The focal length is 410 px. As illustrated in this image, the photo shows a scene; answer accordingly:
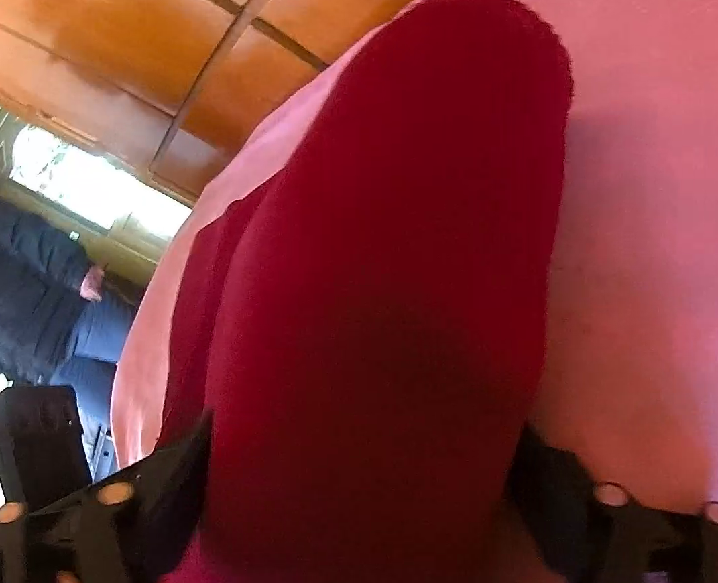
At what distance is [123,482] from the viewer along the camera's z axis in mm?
67

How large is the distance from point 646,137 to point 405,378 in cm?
9.6

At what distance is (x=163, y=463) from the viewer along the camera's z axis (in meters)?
0.075

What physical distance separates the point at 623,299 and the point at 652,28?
106 millimetres

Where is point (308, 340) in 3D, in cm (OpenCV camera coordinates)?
(-1.0, 1.0, 8.2)

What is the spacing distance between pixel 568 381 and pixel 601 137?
74 mm

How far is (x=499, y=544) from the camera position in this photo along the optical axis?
8.2 cm

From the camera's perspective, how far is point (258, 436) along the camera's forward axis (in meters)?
0.078

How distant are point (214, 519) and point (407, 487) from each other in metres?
0.044

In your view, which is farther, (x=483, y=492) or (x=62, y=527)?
(x=483, y=492)

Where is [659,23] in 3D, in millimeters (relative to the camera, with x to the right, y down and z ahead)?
(107, -98, 94)

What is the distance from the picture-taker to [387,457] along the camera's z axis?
3.05 inches

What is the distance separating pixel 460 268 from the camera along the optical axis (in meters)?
0.084

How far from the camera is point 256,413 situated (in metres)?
0.080

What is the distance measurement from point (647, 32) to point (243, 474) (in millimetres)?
183

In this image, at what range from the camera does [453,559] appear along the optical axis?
0.076 metres

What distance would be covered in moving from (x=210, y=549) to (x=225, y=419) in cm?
3.3

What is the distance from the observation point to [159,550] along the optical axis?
62 millimetres

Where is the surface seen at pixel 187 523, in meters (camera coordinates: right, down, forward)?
(-0.038, 0.050, 0.074)

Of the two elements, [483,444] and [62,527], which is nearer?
[62,527]
